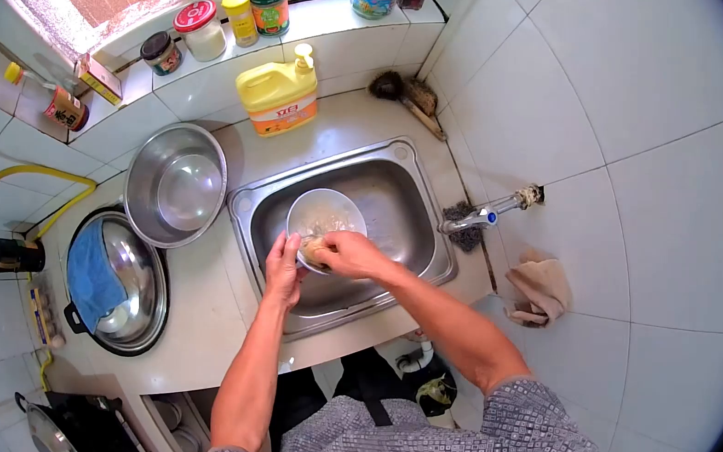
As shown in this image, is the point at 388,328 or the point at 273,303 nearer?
the point at 273,303

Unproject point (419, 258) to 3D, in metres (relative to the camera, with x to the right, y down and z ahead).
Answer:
(0.155, 0.087, 0.742)

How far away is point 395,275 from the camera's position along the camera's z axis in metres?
0.42

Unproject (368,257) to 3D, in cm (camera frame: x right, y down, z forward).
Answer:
(1.0, 4.9, 43.9)

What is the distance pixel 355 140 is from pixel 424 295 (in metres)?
0.41

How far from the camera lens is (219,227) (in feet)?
1.91

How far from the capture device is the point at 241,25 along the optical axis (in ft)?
1.10

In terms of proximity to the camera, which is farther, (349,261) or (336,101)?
(336,101)

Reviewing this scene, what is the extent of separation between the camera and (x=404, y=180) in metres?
0.74

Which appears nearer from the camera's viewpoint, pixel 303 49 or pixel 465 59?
pixel 303 49

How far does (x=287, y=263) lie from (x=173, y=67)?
41.0 cm

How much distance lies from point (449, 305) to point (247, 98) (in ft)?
1.54

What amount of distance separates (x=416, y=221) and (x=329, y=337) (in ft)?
1.19

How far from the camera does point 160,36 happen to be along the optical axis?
0.29 metres

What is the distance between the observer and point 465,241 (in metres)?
0.66

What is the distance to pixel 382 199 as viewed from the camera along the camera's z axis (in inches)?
30.23

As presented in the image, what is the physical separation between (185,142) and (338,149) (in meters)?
0.35

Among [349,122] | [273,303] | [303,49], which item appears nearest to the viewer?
[303,49]

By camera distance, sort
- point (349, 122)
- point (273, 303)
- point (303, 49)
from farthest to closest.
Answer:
point (349, 122), point (273, 303), point (303, 49)

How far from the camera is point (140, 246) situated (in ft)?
1.76

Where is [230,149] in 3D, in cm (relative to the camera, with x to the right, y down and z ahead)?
(-31.5, -18.4, 61.3)

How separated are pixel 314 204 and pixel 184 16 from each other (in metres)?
0.44

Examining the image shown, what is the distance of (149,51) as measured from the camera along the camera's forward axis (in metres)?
0.30
